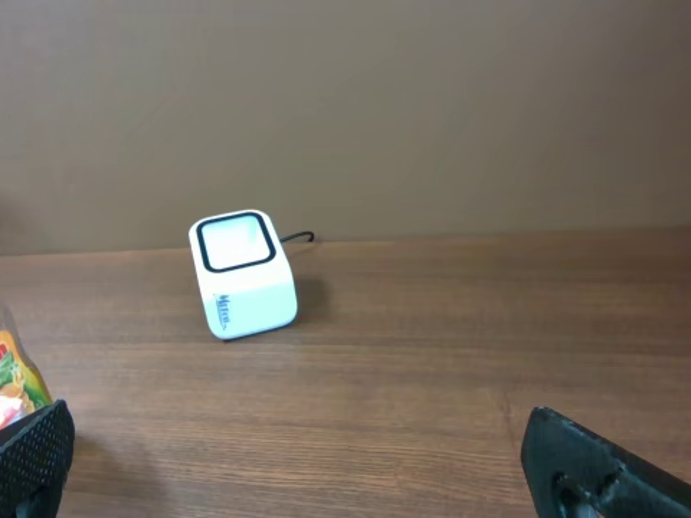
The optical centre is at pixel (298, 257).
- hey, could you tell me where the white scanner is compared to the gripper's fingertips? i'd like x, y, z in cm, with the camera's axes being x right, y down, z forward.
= -5.7, -3.6, 36.8
